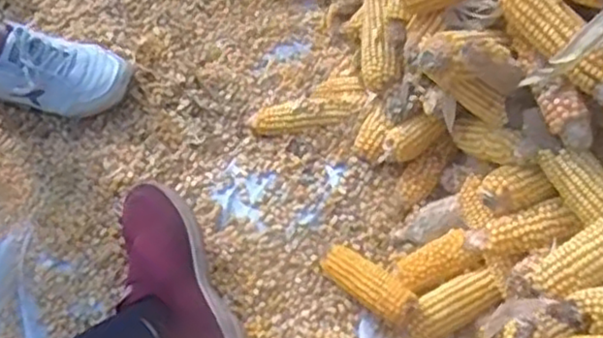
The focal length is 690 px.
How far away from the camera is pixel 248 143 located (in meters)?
0.923

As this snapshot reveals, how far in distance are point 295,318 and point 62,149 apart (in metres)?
0.389

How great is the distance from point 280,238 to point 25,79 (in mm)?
387

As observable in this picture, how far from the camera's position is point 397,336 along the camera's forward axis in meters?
0.788

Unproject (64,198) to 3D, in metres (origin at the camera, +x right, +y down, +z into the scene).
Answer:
(-0.299, 0.037, 0.869)

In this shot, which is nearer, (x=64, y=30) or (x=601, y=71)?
(x=601, y=71)

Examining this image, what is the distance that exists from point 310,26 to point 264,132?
0.269 metres

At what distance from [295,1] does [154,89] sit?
0.315m

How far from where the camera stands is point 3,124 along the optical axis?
967mm

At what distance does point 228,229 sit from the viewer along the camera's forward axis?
0.853 m

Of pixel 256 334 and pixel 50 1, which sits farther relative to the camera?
pixel 50 1

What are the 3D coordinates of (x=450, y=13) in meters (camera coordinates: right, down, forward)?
(0.161, -0.169, 0.742)

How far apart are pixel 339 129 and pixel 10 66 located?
42.8 centimetres

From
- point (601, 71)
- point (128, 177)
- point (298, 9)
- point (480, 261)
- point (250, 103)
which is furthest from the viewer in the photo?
point (298, 9)

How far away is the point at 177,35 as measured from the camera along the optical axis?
1.051 m

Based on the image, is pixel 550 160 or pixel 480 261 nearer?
pixel 550 160

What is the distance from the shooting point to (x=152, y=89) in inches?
37.59

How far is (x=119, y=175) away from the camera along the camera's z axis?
872mm

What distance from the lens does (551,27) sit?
0.648m

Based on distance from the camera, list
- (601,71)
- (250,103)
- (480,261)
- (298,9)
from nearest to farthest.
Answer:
(601,71), (480,261), (250,103), (298,9)

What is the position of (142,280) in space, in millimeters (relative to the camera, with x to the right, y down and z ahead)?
(-169, 119, 733)

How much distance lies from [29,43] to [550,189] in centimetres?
65.4

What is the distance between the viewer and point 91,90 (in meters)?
0.893
